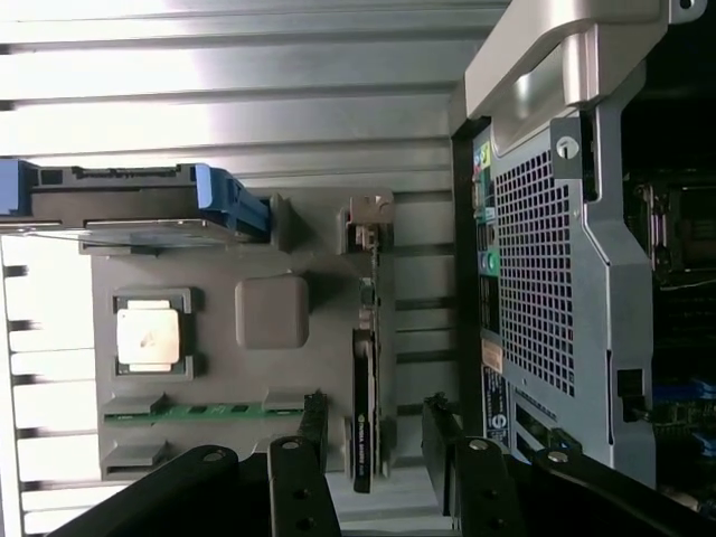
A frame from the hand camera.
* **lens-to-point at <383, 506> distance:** 13.0 inches
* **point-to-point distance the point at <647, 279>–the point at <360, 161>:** 8.4 inches
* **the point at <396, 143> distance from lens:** 12.8 inches
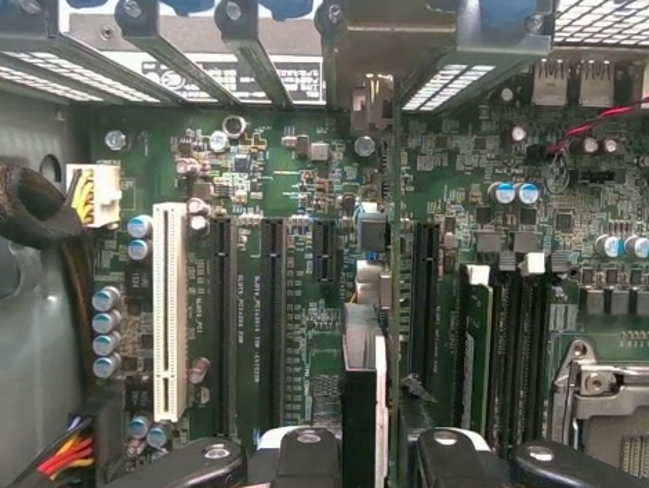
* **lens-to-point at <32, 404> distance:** 7.8 inches
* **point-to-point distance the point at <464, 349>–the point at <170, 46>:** 6.3 inches
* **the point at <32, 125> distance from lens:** 7.5 inches
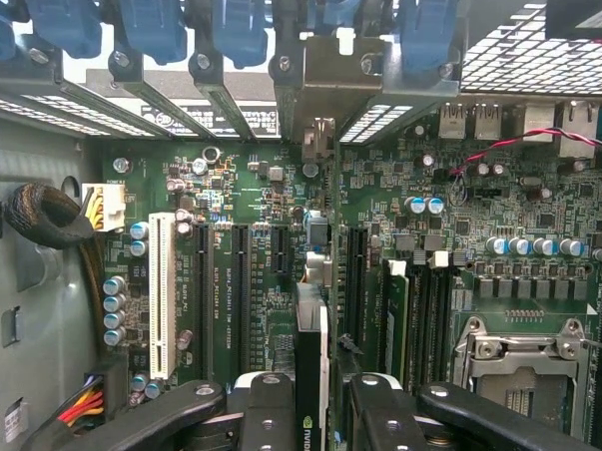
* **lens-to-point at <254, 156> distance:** 8.2 inches
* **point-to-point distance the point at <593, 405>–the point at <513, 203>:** 5.0 inches
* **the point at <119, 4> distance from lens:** 3.4 inches
